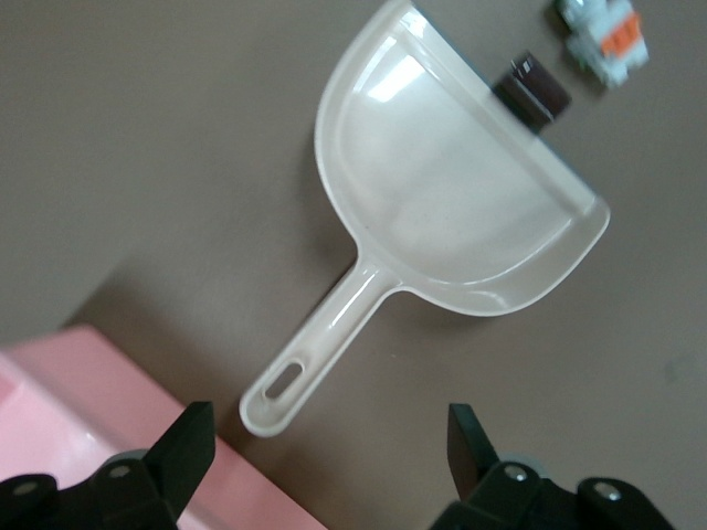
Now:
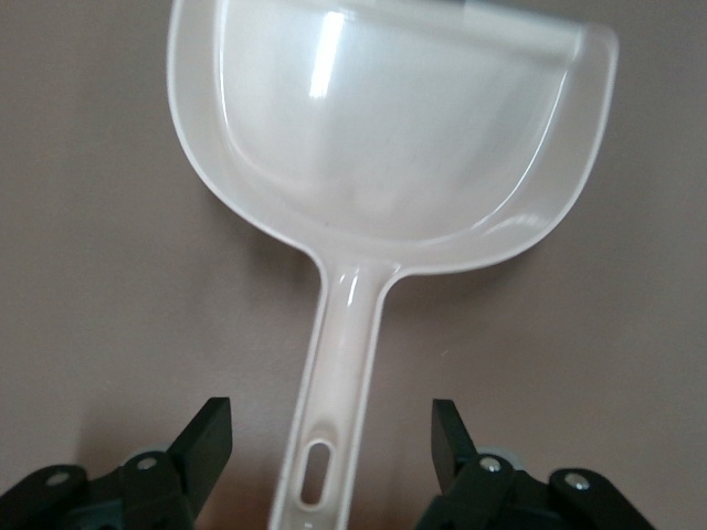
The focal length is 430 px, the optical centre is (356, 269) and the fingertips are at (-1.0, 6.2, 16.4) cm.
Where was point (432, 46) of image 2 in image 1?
[501, 152]
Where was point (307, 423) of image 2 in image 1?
[298, 347]
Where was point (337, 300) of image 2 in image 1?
[355, 283]
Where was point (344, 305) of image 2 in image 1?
[357, 288]
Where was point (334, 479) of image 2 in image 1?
[293, 391]
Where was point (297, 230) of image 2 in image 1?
[350, 220]
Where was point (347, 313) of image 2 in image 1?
[356, 295]
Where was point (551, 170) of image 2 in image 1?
[528, 276]
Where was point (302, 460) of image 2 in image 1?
[280, 368]
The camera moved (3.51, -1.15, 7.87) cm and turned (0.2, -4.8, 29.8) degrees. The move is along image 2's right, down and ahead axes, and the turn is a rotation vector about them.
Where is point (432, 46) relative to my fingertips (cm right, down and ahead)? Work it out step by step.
In image 1: (501, 152)
Lens distortion: small
With the camera's turn undone = (501, 152) rotated by (-0.2, 4.8, -29.8) degrees = (460, 83)
Shift in y = 83 - 46 = 37 px
Pixels from centre = 83 - 269 = -186 px
Depth = (focal length * move down - pixels from centre * move ahead) / shift = (430 * (-1.15) - (-186) * 7.87) / 37 = (-494.5 - (-1463.82)) / 37 = 969.32 / 37 = 26.2 cm
Right of the camera ≈ 4.6 cm
Down from the camera ≈ -13.8 cm
Offset = (right, down, depth) - fingertips = (4.6, -13.8, 26.2) - (-1.0, 6.2, 16.4) = (5.6, -20.0, 9.8) cm
Between the fingers? no
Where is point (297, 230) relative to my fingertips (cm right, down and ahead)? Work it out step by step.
In image 1: (350, 220)
Lens distortion: small
With the camera's turn undone = (350, 220) rotated by (-0.2, 4.8, -29.8) degrees = (361, 222)
Shift in x = 361 - 297 = 64 px
Pixels from centre = 361 - 356 = 5 px
Depth = (focal length * move right - pixels from centre * move ahead) / shift = (430 * 3.51 - 5 * 7.87) / 64 = (1509.3 - 39.35) / 64 = 1469.95 / 64 = 23.0 cm
Right of the camera = (x - centre x) * depth / focal length = (297 - 356) * 23.0 / 430 = -3.2 cm
Down from the camera = (y - centre y) * depth / focal length = (230 - 269) * 23.0 / 430 = -2.1 cm
Offset = (right, down, depth) - fingertips = (-3.2, -2.1, 23.0) - (-1.0, 6.2, 16.4) = (-2.2, -8.3, 6.6) cm
Between the fingers? no
